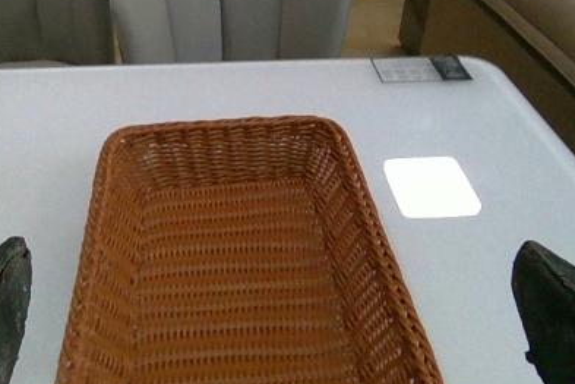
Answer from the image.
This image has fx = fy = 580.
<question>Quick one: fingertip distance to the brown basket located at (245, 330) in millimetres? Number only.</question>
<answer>388</answer>
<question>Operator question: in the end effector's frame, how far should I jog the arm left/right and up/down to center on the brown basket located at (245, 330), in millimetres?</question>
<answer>right: 8 / down: 302</answer>
